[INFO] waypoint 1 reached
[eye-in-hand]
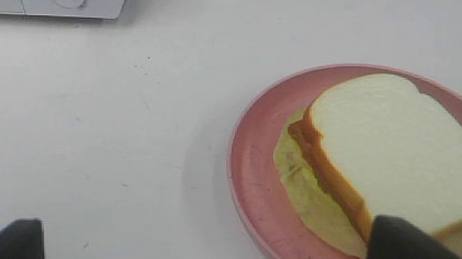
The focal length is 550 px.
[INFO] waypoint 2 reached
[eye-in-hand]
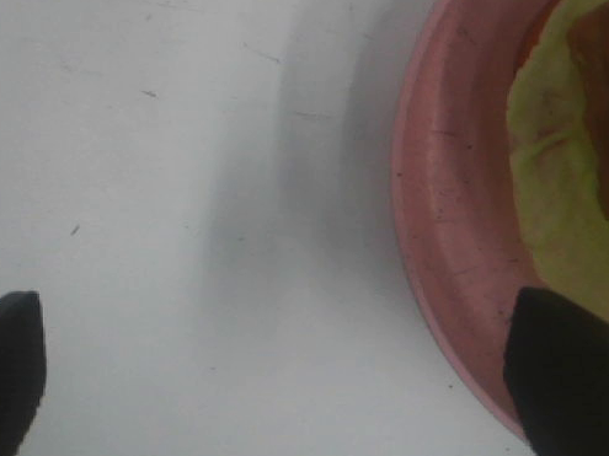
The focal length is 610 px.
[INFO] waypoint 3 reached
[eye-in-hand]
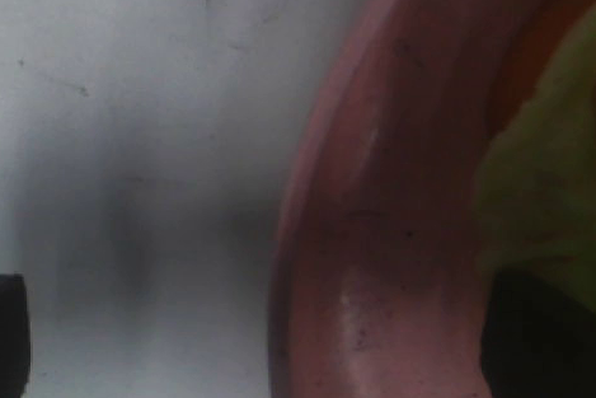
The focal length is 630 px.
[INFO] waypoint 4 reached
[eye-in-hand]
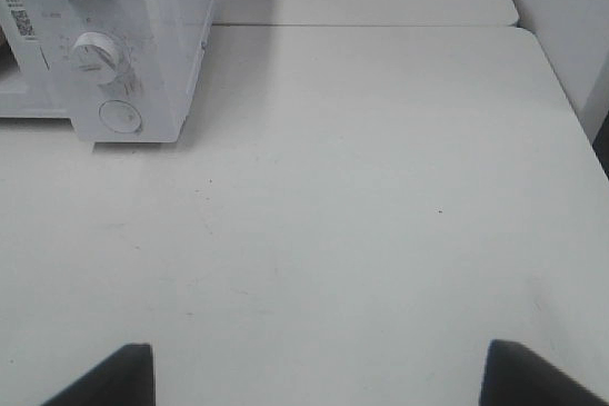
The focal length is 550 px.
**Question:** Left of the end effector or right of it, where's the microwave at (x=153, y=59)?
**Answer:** left

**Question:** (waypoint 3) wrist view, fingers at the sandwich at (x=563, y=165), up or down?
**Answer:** up

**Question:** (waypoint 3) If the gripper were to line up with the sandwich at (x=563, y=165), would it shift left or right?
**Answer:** right

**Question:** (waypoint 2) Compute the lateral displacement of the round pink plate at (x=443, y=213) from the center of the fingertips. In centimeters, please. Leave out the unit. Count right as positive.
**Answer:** +5.7

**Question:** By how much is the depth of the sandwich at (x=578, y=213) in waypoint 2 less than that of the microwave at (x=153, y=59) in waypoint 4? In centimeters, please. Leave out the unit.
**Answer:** 27.0

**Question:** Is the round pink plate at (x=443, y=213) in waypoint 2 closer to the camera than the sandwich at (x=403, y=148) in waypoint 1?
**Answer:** Yes

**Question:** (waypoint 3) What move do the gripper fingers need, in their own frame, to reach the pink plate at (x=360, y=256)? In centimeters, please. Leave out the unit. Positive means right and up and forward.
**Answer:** +2.0, +1.0, +0.6

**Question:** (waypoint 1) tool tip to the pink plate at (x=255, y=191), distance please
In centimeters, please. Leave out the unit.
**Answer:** 28.5

